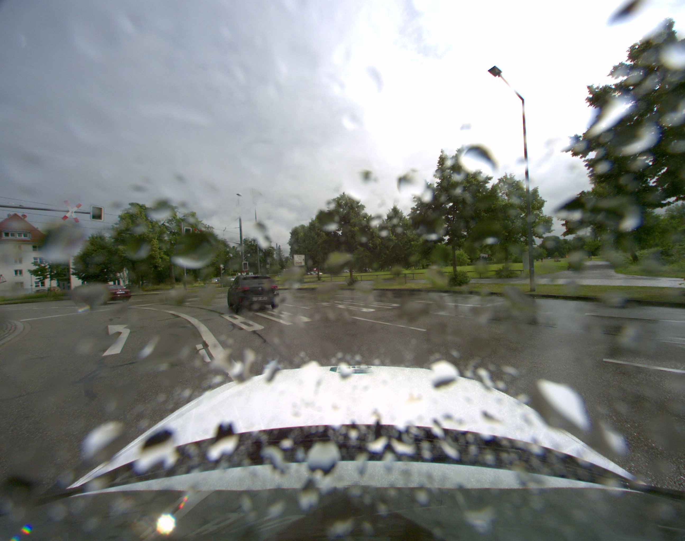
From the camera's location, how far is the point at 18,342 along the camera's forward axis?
22.4 ft

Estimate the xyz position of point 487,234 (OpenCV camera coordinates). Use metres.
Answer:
(8.82, -2.11, 16.14)

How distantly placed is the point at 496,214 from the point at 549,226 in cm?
987

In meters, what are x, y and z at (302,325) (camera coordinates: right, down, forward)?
(-1.30, 1.63, 7.48)

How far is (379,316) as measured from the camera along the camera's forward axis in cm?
824

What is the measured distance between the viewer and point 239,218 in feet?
97.9

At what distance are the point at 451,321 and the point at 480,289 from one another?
29.2 ft

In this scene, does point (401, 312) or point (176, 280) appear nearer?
point (401, 312)

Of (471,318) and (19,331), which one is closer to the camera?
(471,318)

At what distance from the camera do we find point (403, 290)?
18.0 metres

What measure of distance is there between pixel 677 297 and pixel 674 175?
14.4 feet

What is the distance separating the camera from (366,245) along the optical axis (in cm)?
2426

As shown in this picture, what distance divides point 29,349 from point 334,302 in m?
9.40

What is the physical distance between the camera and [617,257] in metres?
35.2

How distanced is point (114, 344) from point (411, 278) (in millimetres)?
25103

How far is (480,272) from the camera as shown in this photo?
26579 mm

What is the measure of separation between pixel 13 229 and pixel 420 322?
91809mm

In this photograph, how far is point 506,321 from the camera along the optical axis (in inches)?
272

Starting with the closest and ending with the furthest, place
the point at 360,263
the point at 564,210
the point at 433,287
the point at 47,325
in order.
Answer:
1. the point at 47,325
2. the point at 564,210
3. the point at 433,287
4. the point at 360,263

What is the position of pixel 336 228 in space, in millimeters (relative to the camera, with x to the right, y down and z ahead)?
(-1105, -3935, 24967)

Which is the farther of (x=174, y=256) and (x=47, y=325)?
(x=174, y=256)

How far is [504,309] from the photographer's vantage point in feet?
27.9

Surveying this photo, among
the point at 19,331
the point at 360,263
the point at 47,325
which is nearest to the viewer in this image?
the point at 19,331
